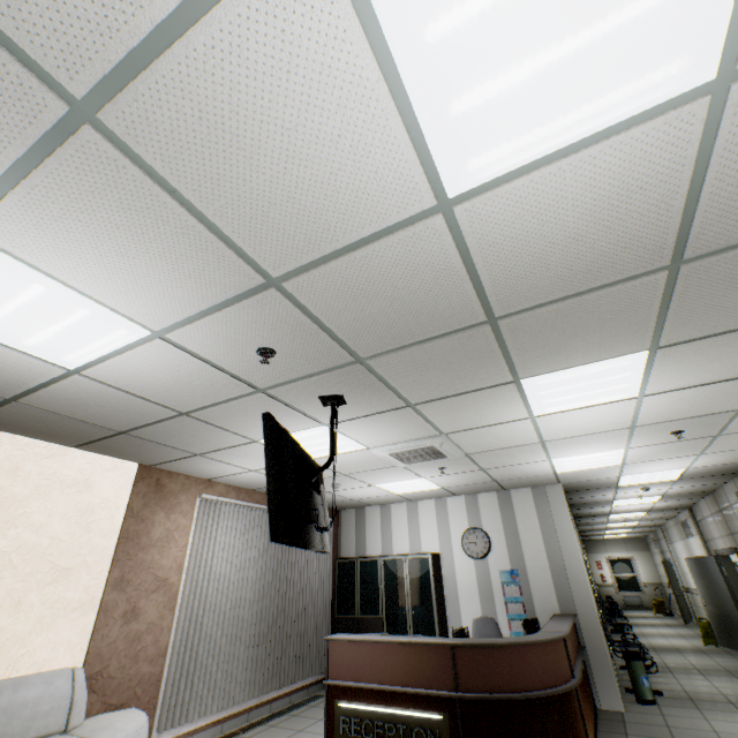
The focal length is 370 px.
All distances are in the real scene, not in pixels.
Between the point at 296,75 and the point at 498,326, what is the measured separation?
1859 mm

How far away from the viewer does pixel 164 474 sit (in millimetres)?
5395

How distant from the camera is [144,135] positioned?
138cm

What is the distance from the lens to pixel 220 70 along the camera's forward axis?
1208 mm

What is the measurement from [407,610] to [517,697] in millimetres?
3606

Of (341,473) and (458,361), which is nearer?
(458,361)

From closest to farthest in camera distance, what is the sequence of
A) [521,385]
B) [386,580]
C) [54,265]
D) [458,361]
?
1. [54,265]
2. [458,361]
3. [521,385]
4. [386,580]

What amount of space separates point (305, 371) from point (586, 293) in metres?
2.04

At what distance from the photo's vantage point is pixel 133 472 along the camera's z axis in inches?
197

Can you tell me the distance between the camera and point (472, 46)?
3.84ft

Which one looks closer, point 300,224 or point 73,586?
point 300,224

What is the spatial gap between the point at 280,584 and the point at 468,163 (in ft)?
23.9

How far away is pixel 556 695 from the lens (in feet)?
12.5

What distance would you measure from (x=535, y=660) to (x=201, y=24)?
5446 mm

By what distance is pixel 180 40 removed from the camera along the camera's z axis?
114 centimetres

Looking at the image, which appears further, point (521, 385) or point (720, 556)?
point (720, 556)

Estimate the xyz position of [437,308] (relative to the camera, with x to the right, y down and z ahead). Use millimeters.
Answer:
(431, -380, 2318)

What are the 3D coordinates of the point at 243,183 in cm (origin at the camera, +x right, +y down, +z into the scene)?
(-53, -78, 155)

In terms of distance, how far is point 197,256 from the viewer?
189 centimetres

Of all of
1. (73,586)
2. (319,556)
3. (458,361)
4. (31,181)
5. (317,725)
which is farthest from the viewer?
(319,556)

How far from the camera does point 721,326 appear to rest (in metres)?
2.59

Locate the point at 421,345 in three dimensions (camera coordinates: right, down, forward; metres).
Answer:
(0.38, -0.17, 2.69)

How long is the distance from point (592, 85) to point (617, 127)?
0.23 metres
